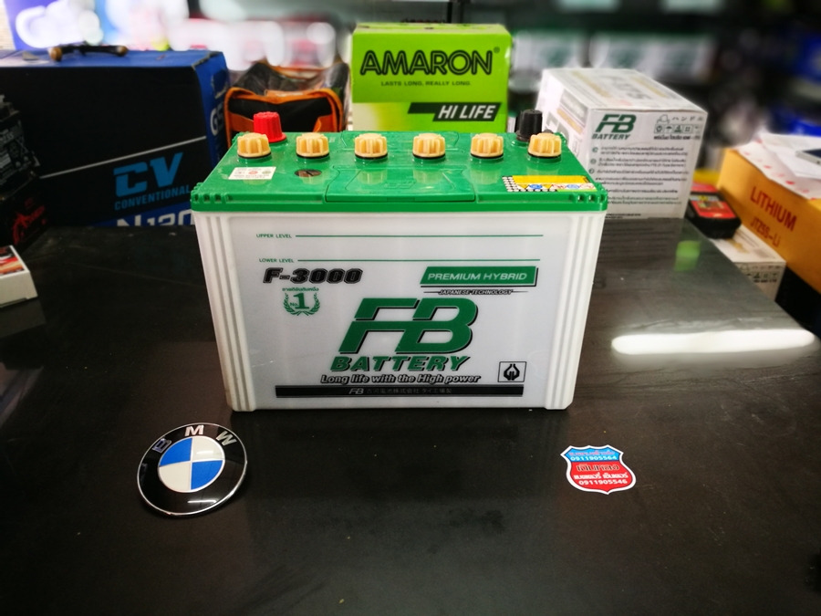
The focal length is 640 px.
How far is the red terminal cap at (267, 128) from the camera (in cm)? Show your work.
Opposite edges: (253, 127), (281, 127)
True span ≈ 2.6 cm
Apparent span = 281 - 253 = 28 px
Distance = focal length · true span / apparent span = 640 · 2.6 / 28 = 59.4 cm
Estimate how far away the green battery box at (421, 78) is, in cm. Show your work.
Opposite edges: (350, 77), (508, 77)
True span ≈ 26.7 cm
Apparent span = 508 - 350 = 158 px
Distance = focal length · true span / apparent span = 640 · 26.7 / 158 = 108.2 cm
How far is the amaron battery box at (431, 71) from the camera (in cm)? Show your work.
Opposite edges: (351, 77), (508, 77)
True span ≈ 26.6 cm
Apparent span = 508 - 351 = 157 px
Distance = focal length · true span / apparent span = 640 · 26.6 / 157 = 108.4 cm
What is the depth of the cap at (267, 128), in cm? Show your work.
Opposite edges: (254, 114), (285, 138)
True span ≈ 3.6 cm
Apparent span = √((285 - 254)² + (138 - 114)²) = 39 px
Distance = focal length · true span / apparent span = 640 · 3.6 / 39 = 59.1 cm
